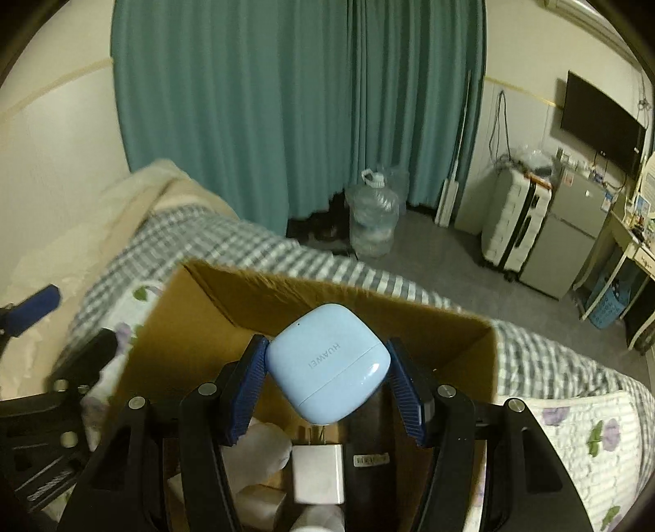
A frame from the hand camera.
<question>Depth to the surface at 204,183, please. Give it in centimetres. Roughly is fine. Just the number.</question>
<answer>93</answer>
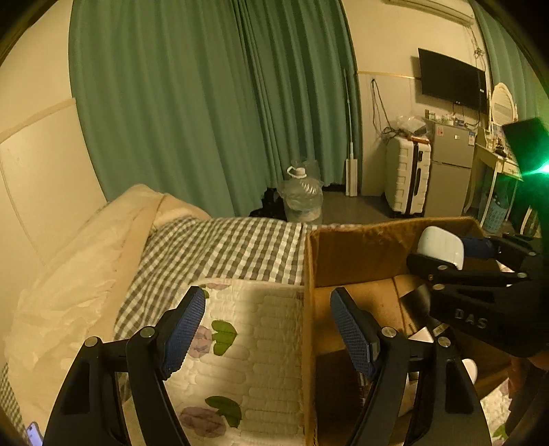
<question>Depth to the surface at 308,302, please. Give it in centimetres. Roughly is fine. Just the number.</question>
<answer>15</answer>
